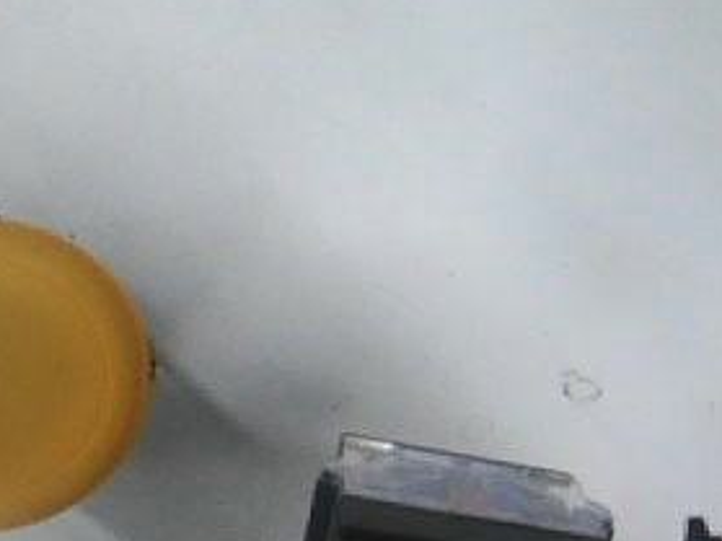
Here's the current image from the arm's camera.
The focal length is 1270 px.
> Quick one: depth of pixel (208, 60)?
Approx. 238 millimetres.
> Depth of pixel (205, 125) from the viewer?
Approx. 238 millimetres.
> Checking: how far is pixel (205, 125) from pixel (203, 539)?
Approx. 76 millimetres.
